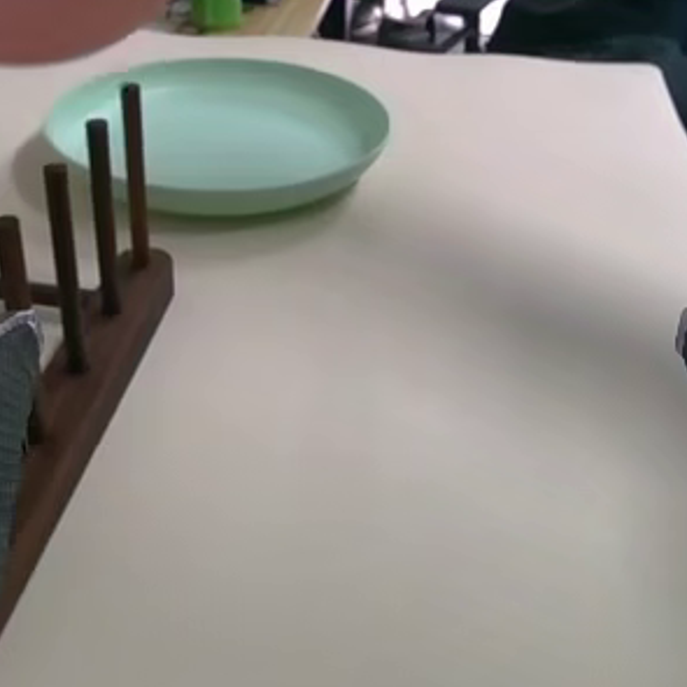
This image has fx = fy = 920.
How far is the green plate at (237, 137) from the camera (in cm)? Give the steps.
True size: about 18.5 cm
Endpoints: (47, 137), (385, 137)
Apparent size = 385 - 47 = 338 px
Distance = focal length * true size / apparent size = 920 * 18.5 / 338 = 50.4 cm
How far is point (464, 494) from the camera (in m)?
0.30
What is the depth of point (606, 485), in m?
0.30
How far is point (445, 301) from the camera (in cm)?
39.6
